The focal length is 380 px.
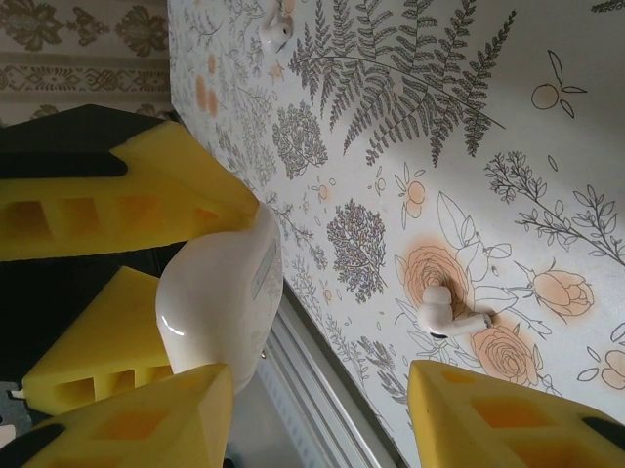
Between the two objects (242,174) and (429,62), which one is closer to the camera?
(429,62)

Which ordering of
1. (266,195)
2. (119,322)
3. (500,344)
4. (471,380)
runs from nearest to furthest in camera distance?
(471,380) < (119,322) < (500,344) < (266,195)

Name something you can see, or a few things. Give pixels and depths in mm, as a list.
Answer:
- white charging case (220, 293): 88 mm
- floral tablecloth (547, 146): 124 mm

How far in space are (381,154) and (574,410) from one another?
14.8cm

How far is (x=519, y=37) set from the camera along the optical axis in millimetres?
125

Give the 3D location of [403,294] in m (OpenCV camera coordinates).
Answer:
(0.046, 0.032, 0.199)

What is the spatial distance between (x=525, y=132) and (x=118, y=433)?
0.14 metres

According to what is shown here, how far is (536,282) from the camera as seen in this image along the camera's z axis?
0.14m

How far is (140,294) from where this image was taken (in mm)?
133

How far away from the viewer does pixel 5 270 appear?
12.1 centimetres

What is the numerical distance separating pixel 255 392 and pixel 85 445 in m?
0.43

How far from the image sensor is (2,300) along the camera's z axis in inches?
4.78

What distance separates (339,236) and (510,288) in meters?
0.12

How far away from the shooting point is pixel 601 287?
4.65 inches

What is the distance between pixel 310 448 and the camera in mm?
346

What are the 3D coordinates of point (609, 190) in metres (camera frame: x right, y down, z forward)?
(0.087, -0.013, 0.111)

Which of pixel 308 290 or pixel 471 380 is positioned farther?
pixel 308 290

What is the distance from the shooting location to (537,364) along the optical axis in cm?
14.1
